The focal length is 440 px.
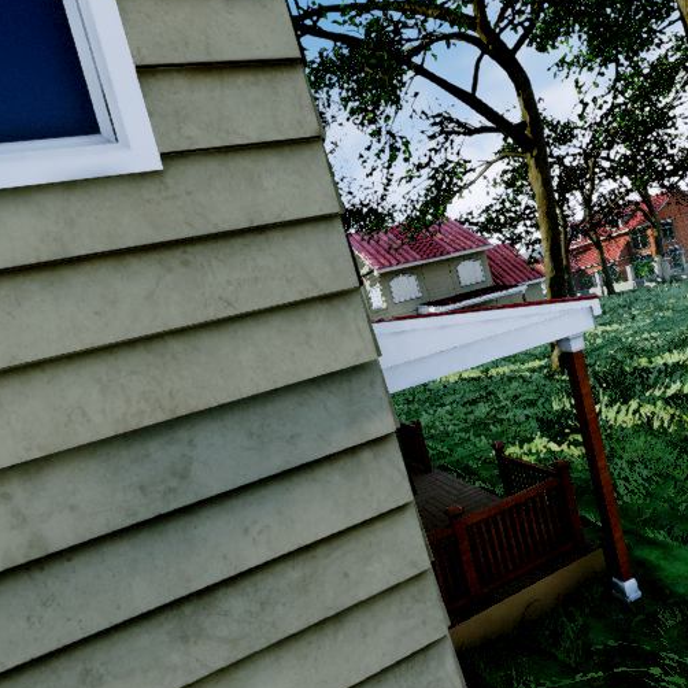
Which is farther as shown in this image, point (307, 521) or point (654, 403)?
point (654, 403)

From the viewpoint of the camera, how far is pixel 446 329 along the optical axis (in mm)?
3833

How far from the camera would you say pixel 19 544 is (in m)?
1.17

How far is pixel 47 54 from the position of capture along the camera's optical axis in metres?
1.28

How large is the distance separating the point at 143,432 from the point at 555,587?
5020mm

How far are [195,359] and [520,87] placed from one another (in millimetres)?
18064

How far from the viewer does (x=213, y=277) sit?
1.34 meters

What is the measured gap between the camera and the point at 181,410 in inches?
50.8

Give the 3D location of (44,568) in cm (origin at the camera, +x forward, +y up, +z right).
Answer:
(119, -60, -80)

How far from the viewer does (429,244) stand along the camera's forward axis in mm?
29411

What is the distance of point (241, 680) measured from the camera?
1.32 meters

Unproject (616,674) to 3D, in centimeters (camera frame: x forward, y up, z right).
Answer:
(367, -289, 237)

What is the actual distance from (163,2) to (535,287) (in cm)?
3424

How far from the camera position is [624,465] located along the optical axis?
6994 mm

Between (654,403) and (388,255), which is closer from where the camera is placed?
(654,403)

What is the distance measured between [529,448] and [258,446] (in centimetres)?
911

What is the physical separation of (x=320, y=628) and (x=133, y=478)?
757mm

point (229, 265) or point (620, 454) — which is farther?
point (620, 454)

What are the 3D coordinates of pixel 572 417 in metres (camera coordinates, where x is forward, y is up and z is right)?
(10.17, -1.75, 5.42)

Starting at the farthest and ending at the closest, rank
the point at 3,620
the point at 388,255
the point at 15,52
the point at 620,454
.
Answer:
the point at 388,255 → the point at 620,454 → the point at 15,52 → the point at 3,620

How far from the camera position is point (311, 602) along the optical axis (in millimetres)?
1381

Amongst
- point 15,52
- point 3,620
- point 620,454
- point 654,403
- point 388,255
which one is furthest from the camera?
point 388,255

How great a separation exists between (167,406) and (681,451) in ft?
29.1
